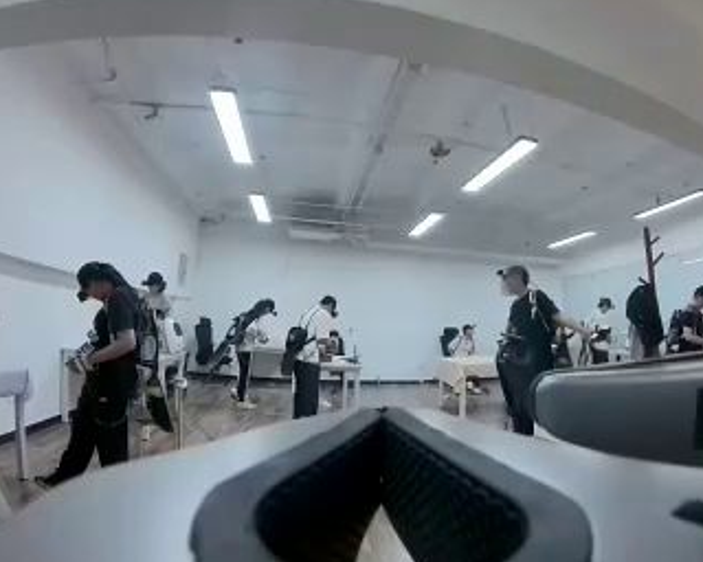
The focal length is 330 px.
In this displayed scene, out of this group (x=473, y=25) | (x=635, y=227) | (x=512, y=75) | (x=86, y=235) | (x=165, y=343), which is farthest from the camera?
(x=635, y=227)

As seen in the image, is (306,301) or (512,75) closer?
(512,75)

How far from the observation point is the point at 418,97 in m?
2.876

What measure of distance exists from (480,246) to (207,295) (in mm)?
5147

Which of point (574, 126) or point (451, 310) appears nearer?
point (574, 126)

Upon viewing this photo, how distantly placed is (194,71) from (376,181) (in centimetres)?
292.5

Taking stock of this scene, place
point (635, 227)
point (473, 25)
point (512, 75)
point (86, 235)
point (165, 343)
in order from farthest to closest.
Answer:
1. point (635, 227)
2. point (165, 343)
3. point (86, 235)
4. point (512, 75)
5. point (473, 25)

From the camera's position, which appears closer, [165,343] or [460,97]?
[460,97]

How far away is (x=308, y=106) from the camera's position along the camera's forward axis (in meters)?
3.081

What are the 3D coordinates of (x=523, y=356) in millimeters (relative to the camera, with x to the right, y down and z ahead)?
(974, 449, 1717)

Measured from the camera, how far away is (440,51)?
90.5 cm

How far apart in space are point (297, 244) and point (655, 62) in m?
5.501

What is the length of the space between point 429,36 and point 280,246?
525.4 cm

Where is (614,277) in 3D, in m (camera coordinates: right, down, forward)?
(4.802, 0.025, 4.989)

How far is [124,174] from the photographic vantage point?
3.129 m

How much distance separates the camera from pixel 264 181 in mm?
4862

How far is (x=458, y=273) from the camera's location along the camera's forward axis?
20.096ft

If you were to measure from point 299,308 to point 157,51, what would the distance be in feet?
14.600

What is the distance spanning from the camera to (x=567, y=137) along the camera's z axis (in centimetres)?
315.8

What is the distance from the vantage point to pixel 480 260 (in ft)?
20.256

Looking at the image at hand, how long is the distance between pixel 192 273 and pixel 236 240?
3.265ft

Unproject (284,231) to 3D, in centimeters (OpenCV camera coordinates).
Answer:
(-122.5, -89.0, 588.7)

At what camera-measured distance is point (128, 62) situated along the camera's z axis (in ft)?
7.236
